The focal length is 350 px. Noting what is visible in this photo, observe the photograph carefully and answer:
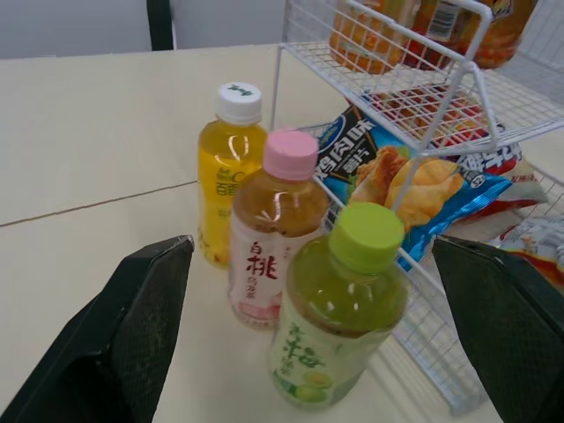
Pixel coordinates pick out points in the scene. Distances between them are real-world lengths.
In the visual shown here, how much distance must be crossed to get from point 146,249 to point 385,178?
24.5 centimetres

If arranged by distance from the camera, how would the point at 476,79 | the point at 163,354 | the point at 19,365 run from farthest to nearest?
1. the point at 19,365
2. the point at 476,79
3. the point at 163,354

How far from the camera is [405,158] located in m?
0.290

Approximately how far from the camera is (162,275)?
7.7 cm

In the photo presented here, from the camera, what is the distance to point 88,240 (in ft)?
1.026

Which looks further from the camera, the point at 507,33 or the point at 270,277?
the point at 507,33

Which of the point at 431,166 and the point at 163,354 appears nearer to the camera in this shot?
the point at 163,354

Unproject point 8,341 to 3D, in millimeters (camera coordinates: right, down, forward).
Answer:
(-195, 91, 241)

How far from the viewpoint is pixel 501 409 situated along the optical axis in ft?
0.235

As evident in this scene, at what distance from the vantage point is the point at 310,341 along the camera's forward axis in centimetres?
17.5

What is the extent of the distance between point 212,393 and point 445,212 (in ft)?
0.741

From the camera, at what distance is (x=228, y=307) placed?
28.3 centimetres

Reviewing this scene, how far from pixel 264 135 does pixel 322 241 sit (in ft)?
0.330

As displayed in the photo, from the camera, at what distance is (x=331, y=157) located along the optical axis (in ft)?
1.073

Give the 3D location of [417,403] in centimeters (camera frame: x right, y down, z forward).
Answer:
(9.4, 13.6, 24.3)

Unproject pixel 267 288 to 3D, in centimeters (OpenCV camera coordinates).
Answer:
(-1.2, 5.2, 23.4)

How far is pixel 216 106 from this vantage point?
0.744ft

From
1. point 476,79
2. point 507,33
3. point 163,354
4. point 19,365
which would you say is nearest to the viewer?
point 163,354

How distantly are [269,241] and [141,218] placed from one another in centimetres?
18.8

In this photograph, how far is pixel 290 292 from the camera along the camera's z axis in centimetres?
17.4

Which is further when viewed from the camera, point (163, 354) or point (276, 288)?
point (276, 288)

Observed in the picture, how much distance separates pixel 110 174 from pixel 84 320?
359 millimetres
